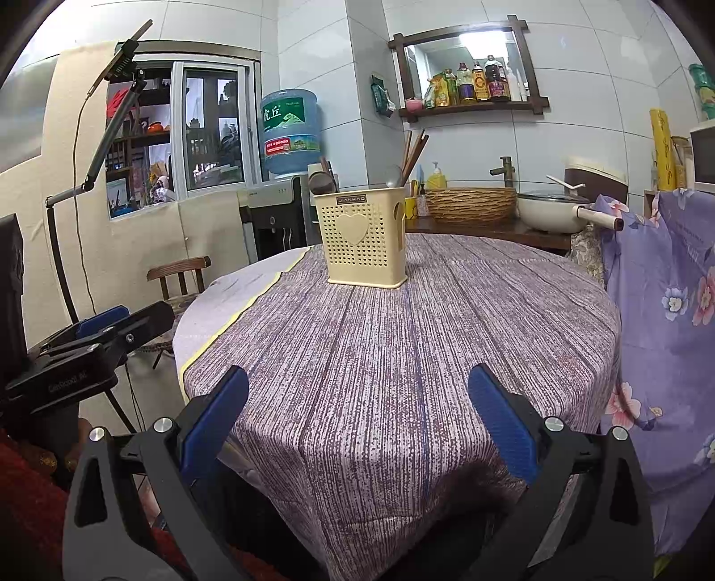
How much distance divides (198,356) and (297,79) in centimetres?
141.0

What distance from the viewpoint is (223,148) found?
42.81 inches

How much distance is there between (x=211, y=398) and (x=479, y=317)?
0.30 meters

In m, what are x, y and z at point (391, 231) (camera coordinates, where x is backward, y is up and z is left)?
(-0.397, 0.084, -0.049)

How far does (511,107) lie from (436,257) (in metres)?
0.99

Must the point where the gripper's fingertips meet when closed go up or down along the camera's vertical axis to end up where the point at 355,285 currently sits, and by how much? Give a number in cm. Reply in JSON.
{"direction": "up", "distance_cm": 4.1}

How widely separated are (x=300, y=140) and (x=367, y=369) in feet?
3.44

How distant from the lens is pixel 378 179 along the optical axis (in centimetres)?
116.0

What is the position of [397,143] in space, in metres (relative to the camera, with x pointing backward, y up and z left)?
(-1.256, 0.741, -0.199)

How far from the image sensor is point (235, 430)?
185 millimetres

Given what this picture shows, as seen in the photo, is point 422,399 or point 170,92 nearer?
point 422,399

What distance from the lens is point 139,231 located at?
77.5 cm

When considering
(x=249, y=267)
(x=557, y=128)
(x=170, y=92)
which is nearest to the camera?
(x=249, y=267)

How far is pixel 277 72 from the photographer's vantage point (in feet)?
3.69

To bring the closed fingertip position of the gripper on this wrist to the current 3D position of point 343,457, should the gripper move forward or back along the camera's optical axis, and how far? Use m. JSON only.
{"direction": "forward", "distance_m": 0.025}

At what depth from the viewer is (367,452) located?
0.15 metres

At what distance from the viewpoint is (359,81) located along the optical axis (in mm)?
949

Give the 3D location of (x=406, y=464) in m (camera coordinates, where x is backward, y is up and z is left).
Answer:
(-0.146, -0.111, -0.030)

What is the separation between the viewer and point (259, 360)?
10.58 inches

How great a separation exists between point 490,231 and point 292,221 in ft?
2.41

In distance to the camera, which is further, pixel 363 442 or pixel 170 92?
pixel 170 92

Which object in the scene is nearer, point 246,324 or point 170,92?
point 246,324

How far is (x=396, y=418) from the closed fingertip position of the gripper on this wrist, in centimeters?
8.1

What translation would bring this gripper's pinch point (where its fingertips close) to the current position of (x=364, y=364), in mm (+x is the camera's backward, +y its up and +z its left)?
(-120, -34, -5)

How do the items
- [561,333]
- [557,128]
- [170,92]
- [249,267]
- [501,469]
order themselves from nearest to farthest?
[501,469], [561,333], [249,267], [170,92], [557,128]

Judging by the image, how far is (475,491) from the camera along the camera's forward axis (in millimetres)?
156

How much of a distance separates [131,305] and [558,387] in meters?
1.18
